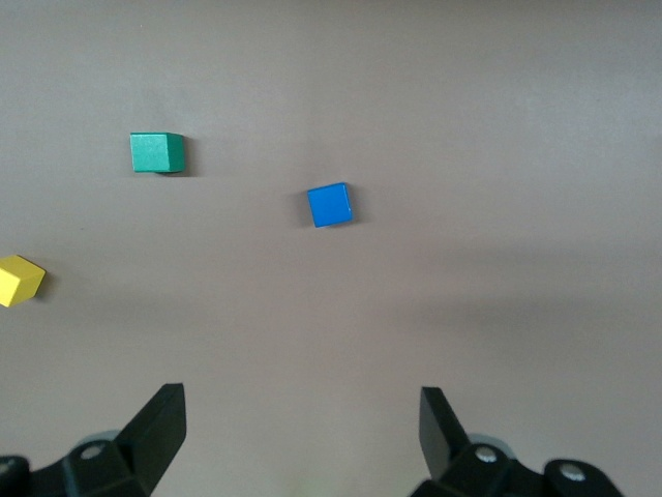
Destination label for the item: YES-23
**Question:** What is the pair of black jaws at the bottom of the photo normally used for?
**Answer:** Gripping and picking up objects

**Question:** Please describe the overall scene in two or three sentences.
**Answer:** Three coloured blocks, one teal-green, one blue and one yellow, rest apart from one another on a plain greyish surface. The yellow block is partly cut off by the left edge of the view. Two black gripper fingers extend into the frame from the bottom corners.

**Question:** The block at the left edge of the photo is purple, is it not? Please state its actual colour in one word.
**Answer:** Yellow

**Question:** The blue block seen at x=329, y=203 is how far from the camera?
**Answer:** 51.6 centimetres

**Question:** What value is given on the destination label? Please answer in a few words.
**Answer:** YES-23

